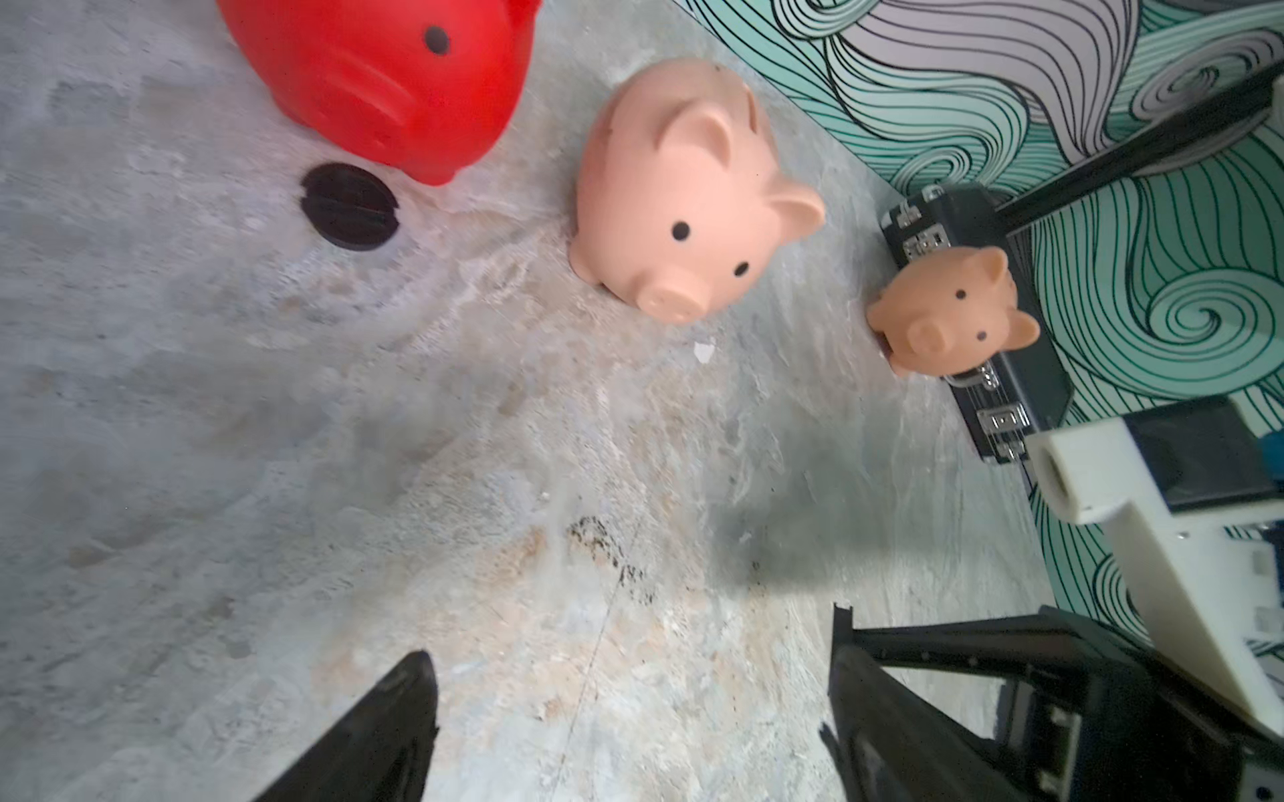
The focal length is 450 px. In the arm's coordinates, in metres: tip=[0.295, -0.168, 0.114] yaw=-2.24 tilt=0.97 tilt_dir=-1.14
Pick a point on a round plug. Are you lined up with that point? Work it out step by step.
Round plug: at (350, 204)
Spot straight below the gripper: (481, 630)
Error right in the image ≈ -0.076 m
Error up in the image ≈ 0.157 m
Image right, in the arm's axes = (cos(yaw), sin(yaw)) = (cos(-2.24), sin(-2.24)) = (-0.620, -0.784)
Image up, in the arm's axes = (-sin(yaw), cos(yaw)) = (0.784, -0.620)
Move = error right × image right + error up × image up = -0.076 × (-0.620, -0.784) + 0.157 × (0.784, -0.620) = (0.170, -0.038) m
Target = tip + move = (0.295, -0.168) + (0.170, -0.038) = (0.465, -0.206) m
Distance to move = √(0.170² + (-0.038)²) = 0.174 m
Lined up (within 0.02 m)? 0.174 ≥ 0.02, so no
